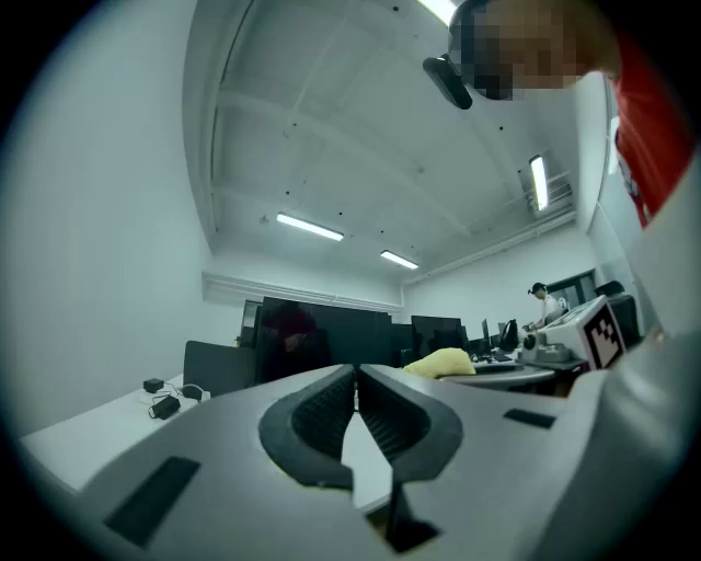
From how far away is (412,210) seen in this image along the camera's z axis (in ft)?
10.188

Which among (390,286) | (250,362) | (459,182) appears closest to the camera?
(250,362)

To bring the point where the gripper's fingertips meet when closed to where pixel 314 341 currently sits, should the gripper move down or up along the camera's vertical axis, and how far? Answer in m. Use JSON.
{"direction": "down", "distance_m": 0.203}

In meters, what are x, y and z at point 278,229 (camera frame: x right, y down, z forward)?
(-1.672, -1.136, 3.475)

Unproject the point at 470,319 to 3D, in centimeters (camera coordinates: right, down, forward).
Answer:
(283.2, 95.9, 343.2)

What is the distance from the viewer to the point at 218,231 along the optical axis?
309.7 cm

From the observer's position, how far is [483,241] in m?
3.419

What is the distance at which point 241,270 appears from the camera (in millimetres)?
3187

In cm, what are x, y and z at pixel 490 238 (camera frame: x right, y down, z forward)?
(334.7, -100.8, 328.5)

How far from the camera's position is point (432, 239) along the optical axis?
3.868 meters

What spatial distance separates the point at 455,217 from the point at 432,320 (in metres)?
3.132

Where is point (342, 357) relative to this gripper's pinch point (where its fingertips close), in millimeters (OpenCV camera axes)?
(-54, 294, 582)

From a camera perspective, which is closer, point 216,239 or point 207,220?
point 207,220

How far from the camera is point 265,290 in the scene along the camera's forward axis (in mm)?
3346

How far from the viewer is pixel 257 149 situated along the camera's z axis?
1.906 metres

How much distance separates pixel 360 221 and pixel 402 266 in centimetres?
226.4

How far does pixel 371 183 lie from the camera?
258.7cm

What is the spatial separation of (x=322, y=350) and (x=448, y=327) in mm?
963

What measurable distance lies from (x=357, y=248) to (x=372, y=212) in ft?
3.939

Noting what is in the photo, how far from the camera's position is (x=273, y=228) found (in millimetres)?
3414

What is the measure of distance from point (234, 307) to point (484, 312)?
219.48 inches

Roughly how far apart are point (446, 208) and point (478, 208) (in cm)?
72.8

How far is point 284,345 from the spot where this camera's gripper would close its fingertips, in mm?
590

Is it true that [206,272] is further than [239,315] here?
No

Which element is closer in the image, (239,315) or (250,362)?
(250,362)

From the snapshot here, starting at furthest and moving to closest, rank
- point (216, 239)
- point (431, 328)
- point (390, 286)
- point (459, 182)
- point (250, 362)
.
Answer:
1. point (390, 286)
2. point (216, 239)
3. point (459, 182)
4. point (431, 328)
5. point (250, 362)

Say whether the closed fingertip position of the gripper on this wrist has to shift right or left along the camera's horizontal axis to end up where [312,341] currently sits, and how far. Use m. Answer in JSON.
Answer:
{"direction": "left", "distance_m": 0.173}
